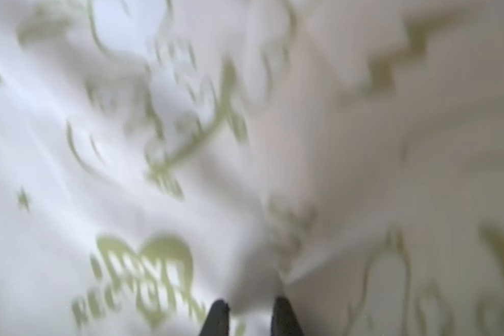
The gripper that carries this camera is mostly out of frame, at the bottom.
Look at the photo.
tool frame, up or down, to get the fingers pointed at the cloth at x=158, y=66 It's up.
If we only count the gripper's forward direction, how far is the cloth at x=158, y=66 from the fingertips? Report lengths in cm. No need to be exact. About 2 centimeters.
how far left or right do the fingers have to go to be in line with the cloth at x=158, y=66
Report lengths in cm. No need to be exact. I'd say 2 centimeters to the left.
